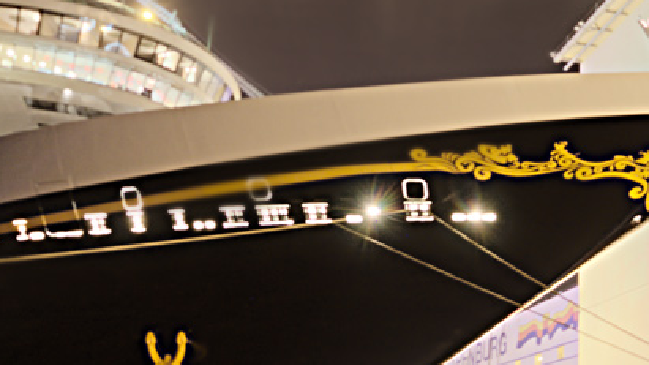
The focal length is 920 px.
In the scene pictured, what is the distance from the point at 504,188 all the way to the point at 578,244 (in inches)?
68.7

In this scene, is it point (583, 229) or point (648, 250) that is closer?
point (583, 229)

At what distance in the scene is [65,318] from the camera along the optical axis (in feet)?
40.7

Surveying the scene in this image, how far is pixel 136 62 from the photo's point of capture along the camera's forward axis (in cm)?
2092

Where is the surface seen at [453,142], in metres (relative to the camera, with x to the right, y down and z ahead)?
(1.52, -0.46, 10.65)

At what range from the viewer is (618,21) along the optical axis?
39.5 meters

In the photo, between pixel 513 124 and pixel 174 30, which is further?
pixel 174 30

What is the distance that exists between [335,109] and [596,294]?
3314 centimetres

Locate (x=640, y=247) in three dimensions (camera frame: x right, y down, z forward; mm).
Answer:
(13052, 2663, 36588)

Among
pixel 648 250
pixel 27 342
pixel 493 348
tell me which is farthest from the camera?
pixel 493 348

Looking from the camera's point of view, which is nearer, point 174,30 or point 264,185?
point 264,185

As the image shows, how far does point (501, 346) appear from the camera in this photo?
173 ft

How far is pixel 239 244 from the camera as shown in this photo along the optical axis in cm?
1167

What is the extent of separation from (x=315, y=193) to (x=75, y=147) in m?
2.96

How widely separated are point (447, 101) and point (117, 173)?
13.1 ft

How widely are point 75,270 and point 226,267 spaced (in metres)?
1.87

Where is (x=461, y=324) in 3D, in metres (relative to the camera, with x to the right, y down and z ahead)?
(2.03, 2.10, 13.34)

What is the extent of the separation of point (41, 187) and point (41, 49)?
358 inches

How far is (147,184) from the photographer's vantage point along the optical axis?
1131 cm

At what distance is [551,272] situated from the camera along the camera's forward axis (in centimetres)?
1274

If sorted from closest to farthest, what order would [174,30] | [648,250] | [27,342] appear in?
1. [27,342]
2. [174,30]
3. [648,250]

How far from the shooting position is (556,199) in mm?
11333

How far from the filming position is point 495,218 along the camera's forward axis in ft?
37.9
